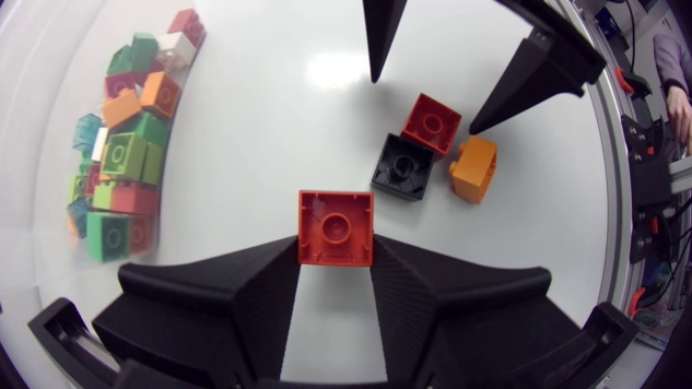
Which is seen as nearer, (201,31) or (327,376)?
(327,376)

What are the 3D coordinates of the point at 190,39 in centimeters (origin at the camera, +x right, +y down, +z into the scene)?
(-14.0, -13.8, 15.9)

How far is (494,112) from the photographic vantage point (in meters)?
0.120

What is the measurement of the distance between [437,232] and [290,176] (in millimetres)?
106

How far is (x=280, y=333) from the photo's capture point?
75mm

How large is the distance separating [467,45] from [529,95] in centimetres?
11.4

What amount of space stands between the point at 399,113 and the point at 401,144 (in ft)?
0.120

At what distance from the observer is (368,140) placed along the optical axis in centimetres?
16.6

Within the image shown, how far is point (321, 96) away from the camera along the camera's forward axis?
17.0 cm

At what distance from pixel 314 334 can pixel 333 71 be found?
0.632 feet

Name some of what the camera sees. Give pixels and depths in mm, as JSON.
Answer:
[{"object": "held red brick", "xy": [336, 228], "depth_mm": 102}]

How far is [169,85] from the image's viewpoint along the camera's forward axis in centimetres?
15.2

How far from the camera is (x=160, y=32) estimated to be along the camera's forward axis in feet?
0.381

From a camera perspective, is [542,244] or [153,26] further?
[542,244]

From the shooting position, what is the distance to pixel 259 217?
6.31 inches

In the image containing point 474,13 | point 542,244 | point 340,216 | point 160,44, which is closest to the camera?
point 340,216

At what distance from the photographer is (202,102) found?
0.172 meters

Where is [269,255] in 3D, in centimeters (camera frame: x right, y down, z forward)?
(-2.3, 1.9, 7.1)
